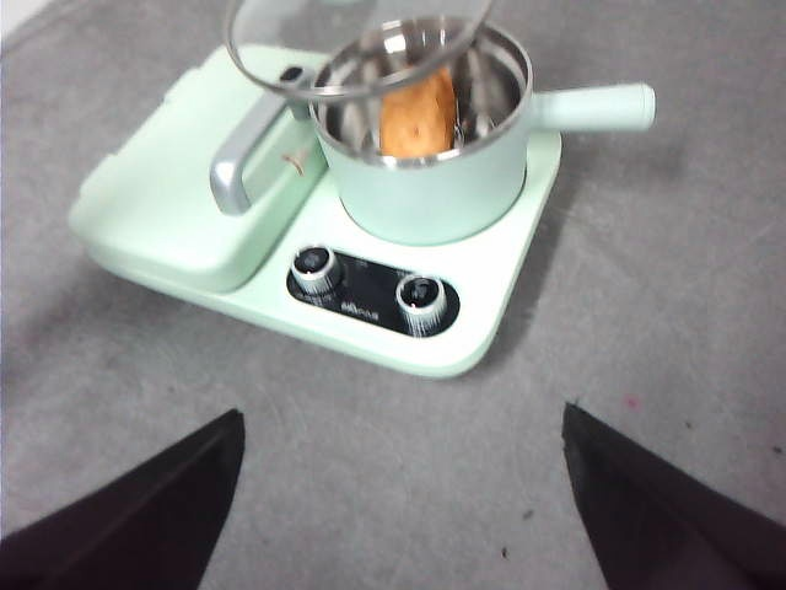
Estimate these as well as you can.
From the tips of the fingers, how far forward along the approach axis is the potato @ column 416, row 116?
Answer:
approximately 11.5 in
